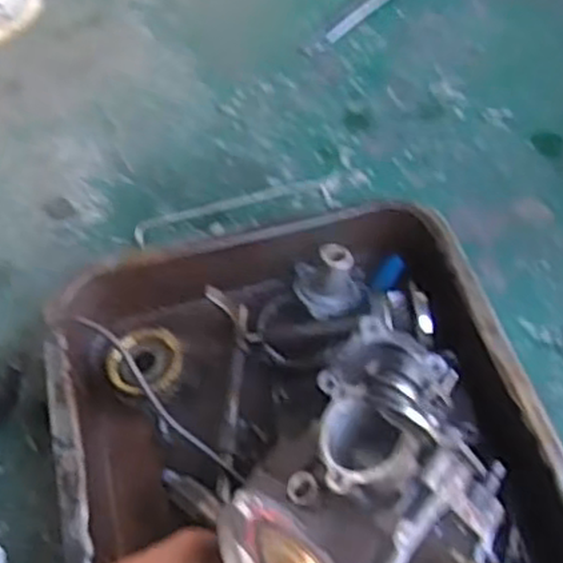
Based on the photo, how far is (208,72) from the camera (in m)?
1.139

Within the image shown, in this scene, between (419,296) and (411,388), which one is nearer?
(411,388)

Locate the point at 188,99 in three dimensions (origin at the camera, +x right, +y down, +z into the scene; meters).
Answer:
(-0.134, -0.262, 1.104)

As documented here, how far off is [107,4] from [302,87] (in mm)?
377

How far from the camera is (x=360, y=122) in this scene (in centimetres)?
106.9

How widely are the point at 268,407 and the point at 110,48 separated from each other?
2.160ft

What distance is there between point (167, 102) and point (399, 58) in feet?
1.136

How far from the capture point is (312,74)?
3.694 feet

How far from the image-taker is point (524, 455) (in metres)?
0.719

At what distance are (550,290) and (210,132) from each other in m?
0.492

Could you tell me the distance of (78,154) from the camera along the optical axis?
1.058 meters

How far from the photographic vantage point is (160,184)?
3.298ft

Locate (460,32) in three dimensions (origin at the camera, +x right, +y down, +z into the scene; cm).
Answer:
(26.7, -37.0, 114.6)

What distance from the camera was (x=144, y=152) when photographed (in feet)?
3.450

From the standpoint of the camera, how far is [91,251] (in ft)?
3.204

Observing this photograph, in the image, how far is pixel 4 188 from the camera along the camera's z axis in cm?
102.7

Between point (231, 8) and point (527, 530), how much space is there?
88.9 cm

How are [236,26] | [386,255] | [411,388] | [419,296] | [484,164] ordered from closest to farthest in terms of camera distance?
[411,388] < [419,296] < [386,255] < [484,164] < [236,26]

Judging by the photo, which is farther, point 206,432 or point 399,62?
point 399,62

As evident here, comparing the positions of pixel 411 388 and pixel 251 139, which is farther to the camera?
pixel 251 139

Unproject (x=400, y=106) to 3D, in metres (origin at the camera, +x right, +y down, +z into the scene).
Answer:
(0.168, -0.247, 1.087)

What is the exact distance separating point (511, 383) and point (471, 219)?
1.019ft

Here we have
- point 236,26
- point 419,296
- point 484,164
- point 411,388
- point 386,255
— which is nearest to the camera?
point 411,388
